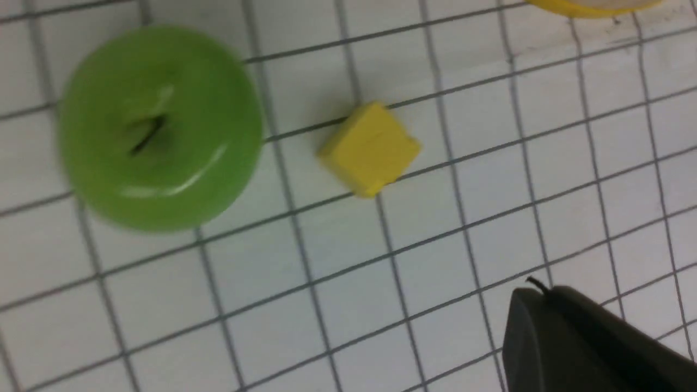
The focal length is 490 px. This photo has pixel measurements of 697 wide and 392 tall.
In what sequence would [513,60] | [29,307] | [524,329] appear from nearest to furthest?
1. [524,329]
2. [29,307]
3. [513,60]

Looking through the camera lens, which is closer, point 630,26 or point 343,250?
point 343,250

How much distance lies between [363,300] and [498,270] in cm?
8.7

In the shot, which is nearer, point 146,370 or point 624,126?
point 146,370

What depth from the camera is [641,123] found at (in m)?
0.321

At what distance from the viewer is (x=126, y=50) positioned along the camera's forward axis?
0.603 feet

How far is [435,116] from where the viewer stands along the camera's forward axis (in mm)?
282

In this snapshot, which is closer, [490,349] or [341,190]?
[341,190]

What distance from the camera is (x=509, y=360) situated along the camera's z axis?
0.368 feet

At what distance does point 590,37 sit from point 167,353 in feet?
1.000

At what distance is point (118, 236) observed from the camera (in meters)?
0.239

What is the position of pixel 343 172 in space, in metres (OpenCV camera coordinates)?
(-0.003, -0.015, 0.242)

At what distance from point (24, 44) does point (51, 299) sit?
0.118m

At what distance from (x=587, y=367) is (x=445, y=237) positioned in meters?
0.201

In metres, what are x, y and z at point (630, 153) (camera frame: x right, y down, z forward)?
(0.180, -0.032, 0.318)

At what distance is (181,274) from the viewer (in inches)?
9.76

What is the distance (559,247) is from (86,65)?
27.2cm

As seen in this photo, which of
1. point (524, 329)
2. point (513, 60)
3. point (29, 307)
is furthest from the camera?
point (513, 60)

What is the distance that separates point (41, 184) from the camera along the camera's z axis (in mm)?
228

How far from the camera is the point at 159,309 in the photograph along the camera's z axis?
0.246 metres

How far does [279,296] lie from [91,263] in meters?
0.092

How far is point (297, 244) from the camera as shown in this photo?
0.864ft

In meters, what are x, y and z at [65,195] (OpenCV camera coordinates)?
(-0.133, -0.003, 0.231)
